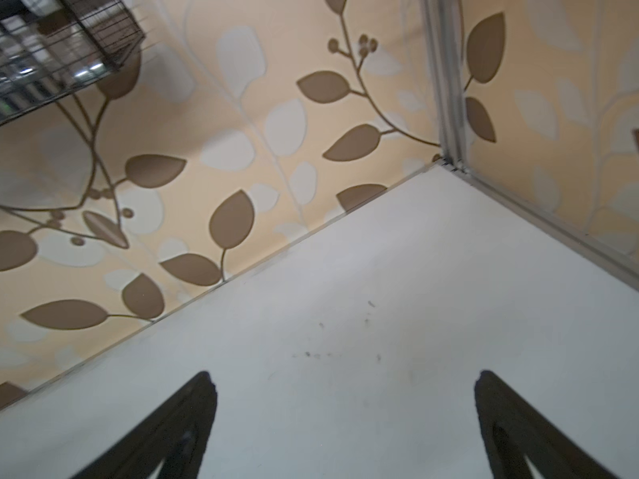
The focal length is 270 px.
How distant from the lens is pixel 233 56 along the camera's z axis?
0.381 metres

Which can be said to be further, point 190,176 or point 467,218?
point 190,176

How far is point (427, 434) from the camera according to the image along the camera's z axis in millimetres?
230

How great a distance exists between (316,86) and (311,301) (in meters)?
0.311

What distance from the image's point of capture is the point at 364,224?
0.462m

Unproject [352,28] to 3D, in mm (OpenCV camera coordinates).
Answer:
(51, -293, 387)

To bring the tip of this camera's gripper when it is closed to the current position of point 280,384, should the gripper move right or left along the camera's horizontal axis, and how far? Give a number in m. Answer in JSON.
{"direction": "left", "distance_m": 0.053}

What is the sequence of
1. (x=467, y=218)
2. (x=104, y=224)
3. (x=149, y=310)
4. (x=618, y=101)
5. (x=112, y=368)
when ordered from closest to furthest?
(x=618, y=101) → (x=467, y=218) → (x=104, y=224) → (x=112, y=368) → (x=149, y=310)

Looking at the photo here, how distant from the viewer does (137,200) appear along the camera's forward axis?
457mm

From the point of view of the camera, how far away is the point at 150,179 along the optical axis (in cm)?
44.4

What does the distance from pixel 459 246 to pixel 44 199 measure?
1.951 ft

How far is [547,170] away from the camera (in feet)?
1.117

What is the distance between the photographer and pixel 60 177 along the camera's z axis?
1.378 feet

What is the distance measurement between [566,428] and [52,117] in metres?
0.633

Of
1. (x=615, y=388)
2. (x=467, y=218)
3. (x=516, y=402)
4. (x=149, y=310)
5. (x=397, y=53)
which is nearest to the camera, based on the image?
(x=516, y=402)

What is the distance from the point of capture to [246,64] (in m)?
0.388

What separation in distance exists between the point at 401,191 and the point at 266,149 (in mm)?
247

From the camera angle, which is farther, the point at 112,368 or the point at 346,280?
the point at 112,368

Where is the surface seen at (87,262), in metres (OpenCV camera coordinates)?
(-0.384, 0.034, 0.493)

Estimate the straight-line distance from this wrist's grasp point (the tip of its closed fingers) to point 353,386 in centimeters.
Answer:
21.8

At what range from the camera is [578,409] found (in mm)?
192

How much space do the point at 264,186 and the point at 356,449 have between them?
381mm

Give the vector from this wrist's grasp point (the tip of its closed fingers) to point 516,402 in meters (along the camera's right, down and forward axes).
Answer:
(0.044, -0.007, -0.027)

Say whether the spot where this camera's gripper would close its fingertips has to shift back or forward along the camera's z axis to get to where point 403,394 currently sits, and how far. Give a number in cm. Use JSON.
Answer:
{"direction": "forward", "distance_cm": 16.4}

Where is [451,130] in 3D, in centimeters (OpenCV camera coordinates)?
(24.7, -19.0, 47.2)

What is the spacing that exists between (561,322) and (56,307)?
744mm

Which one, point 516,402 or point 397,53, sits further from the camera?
point 397,53
